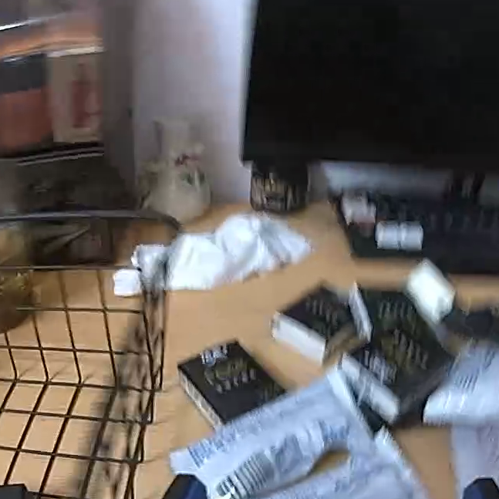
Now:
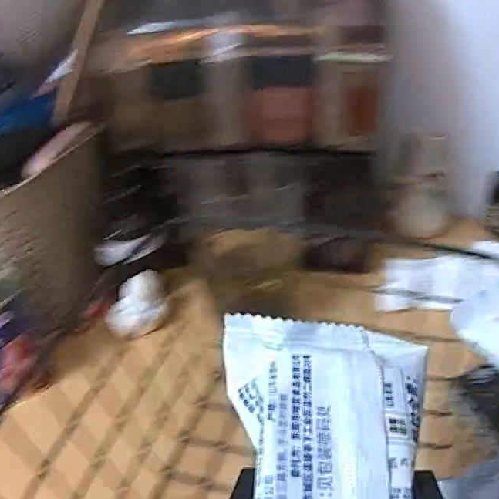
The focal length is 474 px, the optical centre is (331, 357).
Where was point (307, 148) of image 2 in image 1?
[43, 147]
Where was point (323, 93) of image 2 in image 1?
[53, 92]
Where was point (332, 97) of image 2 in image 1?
[60, 94]
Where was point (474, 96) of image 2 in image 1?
[231, 76]
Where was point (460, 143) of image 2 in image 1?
[221, 125]
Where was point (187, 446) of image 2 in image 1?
out of view
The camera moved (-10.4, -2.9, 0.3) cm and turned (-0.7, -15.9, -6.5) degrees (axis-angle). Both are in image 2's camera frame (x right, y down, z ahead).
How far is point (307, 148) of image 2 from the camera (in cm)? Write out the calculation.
Same point in image 1: (43, 147)
Lens distortion: too large to triangulate
Depth ≈ 36.0 cm
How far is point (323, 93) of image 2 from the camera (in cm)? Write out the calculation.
Same point in image 1: (53, 92)
Lens distortion: too large to triangulate
Depth ≈ 32.6 cm
